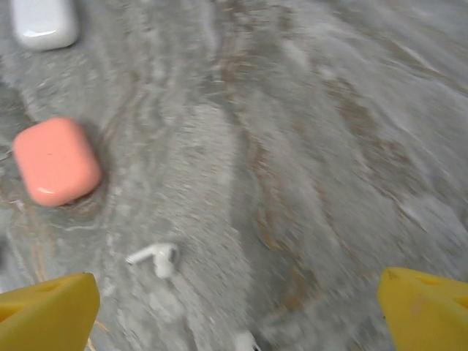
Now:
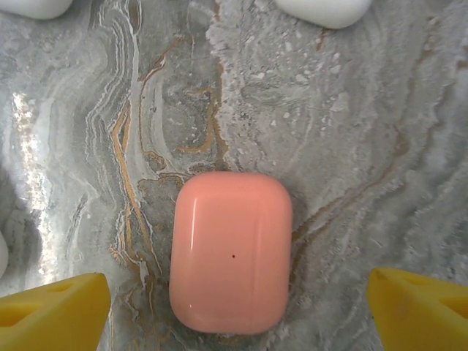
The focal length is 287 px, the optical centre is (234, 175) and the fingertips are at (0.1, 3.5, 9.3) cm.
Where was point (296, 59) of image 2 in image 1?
[59, 68]
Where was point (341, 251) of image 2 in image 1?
[128, 137]
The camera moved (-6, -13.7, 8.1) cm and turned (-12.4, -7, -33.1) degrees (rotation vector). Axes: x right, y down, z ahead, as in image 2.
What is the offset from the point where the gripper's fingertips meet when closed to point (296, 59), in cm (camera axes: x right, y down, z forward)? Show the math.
In image 1: (59, 68)
Lens distortion: small
Corrected for the turn = (59, 68) rotated by (12.4, 7, 33.1) degrees = (191, -79)
Shift in y = -79 - 59 = -138 px
Pixels from centre = -79 - 175 = -254 px
Depth = (focal length · move down - pixels from centre · move ahead) / shift = (287 · (-13.7) - (-254) · 8.1) / (-138) = (-3931.9 - (-2057.4)) / (-138) = -1874.5 / (-138) = 13.6 cm
Right of the camera = (x - centre x) · depth / focal length = (296 - 234) · 13.6 / 287 = 2.9 cm
Down from the camera = (y - centre y) · depth / focal length = (59 - 175) · 13.6 / 287 = -5.5 cm
From the fingertips = (right, down, depth) - fingertips = (2.9, -5.5, 13.6) - (0.1, 3.5, 9.3) = (2.8, -9.0, 4.3) cm
Between the fingers? no
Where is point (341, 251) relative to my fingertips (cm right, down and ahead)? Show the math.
In image 1: (128, 137)
Lens distortion: small
Corrected for the turn = (128, 137) rotated by (12.4, 7, 33.1) degrees = (215, 31)
Shift in y = 31 - 251 = -220 px
Pixels from centre = 31 - 175 = -144 px
Depth = (focal length · move down - pixels from centre · move ahead) / shift = (287 · (-13.7) - (-144) · 8.1) / (-220) = (-3931.9 - (-1166.4)) / (-220) = -2765.5 / (-220) = 12.6 cm
Right of the camera = (x - centre x) · depth / focal length = (341 - 234) · 12.6 / 287 = 4.7 cm
Down from the camera = (y - centre y) · depth / focal length = (251 - 175) · 12.6 / 287 = 3.3 cm
From the fingertips = (right, down, depth) - fingertips = (4.7, 3.3, 12.6) - (0.1, 3.5, 9.3) = (4.6, -0.2, 3.3) cm
Between the fingers? no
